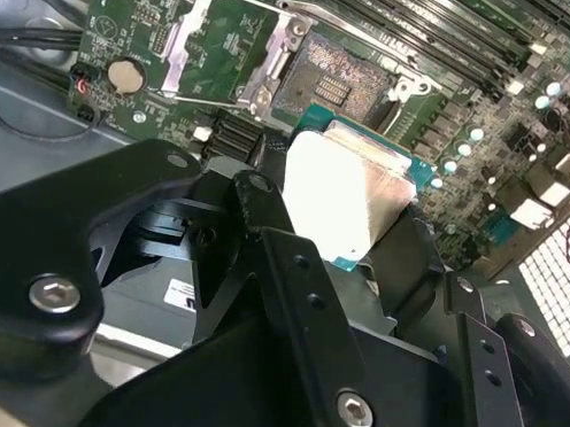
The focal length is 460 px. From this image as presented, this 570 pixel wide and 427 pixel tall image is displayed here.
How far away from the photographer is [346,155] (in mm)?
135

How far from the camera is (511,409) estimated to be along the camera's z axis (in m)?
0.077

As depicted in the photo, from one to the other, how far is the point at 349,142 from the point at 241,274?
0.197 ft

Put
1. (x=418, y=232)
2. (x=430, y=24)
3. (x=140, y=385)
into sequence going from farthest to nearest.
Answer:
(x=430, y=24), (x=418, y=232), (x=140, y=385)

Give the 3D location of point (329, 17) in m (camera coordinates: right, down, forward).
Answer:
(0.025, -0.108, 0.251)

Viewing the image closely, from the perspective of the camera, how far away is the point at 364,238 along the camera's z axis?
0.153 m

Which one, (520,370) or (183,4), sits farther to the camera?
(183,4)

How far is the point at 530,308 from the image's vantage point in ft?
0.904

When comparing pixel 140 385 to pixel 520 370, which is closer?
pixel 140 385

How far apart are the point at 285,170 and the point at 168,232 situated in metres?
0.038

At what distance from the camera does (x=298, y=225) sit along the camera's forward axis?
0.150 m

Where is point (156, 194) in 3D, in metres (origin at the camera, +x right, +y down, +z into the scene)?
(-0.026, -0.004, 0.094)

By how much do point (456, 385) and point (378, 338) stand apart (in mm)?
16

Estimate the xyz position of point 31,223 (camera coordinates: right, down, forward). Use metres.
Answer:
(-0.038, 0.001, 0.071)

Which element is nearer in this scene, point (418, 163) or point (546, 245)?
point (418, 163)

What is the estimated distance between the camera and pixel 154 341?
0.629 feet

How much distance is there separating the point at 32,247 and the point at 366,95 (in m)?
0.236

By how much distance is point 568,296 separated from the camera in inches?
9.95

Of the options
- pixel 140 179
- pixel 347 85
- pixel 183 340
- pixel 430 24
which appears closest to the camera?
pixel 140 179

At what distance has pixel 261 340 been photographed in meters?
0.075

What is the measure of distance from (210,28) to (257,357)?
23.1cm

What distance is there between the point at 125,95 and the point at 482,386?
10.56 inches

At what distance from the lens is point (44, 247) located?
68 millimetres
